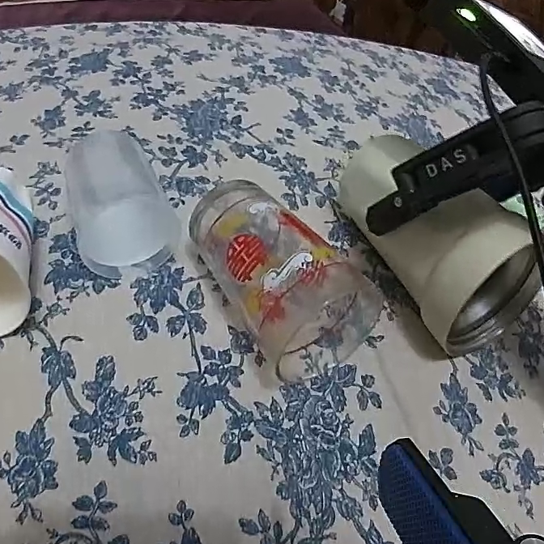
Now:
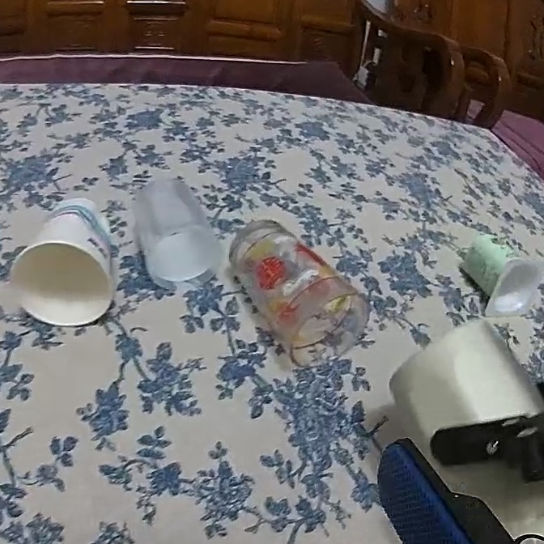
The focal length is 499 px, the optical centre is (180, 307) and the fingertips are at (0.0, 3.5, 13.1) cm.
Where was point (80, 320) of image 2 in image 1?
out of view
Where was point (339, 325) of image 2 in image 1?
[339, 318]
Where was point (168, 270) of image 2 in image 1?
[110, 253]
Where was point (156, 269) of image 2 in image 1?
[93, 252]
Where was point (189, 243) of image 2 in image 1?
[136, 215]
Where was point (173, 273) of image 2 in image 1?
[117, 256]
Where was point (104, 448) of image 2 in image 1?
[28, 519]
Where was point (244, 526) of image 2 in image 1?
out of view
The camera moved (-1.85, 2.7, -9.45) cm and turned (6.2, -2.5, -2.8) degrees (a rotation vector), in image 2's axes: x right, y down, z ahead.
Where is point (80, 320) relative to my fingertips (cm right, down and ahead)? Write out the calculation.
Same point in image 1: out of view, so can't triangulate
Depth ≈ 35.1 cm
Right of the camera ≈ -7.2 cm
Down from the camera ≈ 0.9 cm
Offset = (right, down, depth) - fingertips = (-7.2, 0.9, 35.1) - (0.0, 3.5, 13.1) = (-7.2, -2.6, 22.0) cm
Between the fingers? no
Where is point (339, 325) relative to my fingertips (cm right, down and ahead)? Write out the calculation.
Same point in image 1: (339, 318)
Lens distortion: small
Without the rotation = (339, 318) rotated by (-6.2, 2.5, 2.8) degrees = (363, 381)
Disparity in y = 381 - 325 = 56 px
Pixels from centre = 381 - 307 = 74 px
Depth = (focal length · move down - pixels from centre · move ahead) / disparity = (499 · 2.7 - 74 · (-9.45)) / 56 = (1347.3 - (-699.3)) / 56 = 2046.6 / 56 = 36.5 cm
Right of the camera ≈ 12.1 cm
Down from the camera ≈ 1.4 cm
Offset = (right, down, depth) - fingertips = (12.1, 1.4, 36.5) - (0.0, 3.5, 13.1) = (12.1, -2.1, 23.4) cm
Between the fingers? no
